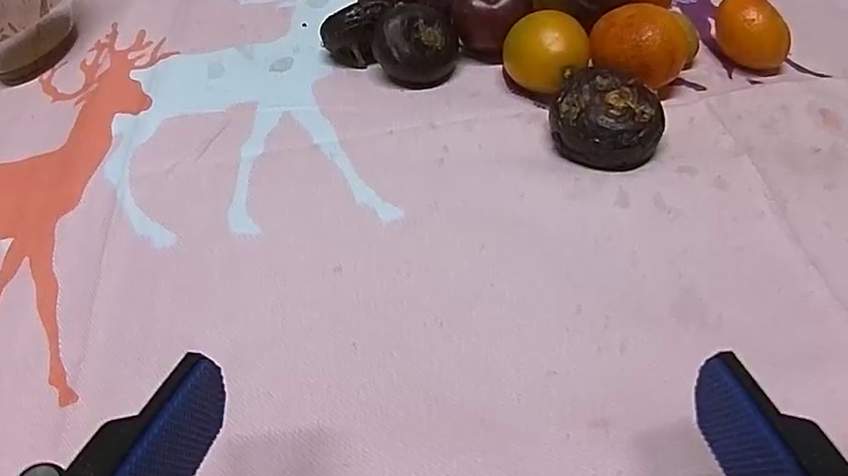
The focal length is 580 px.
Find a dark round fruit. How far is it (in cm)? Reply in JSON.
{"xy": [604, 117], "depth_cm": 20.5}
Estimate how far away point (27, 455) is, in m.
0.135
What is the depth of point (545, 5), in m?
0.280
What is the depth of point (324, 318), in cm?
17.4
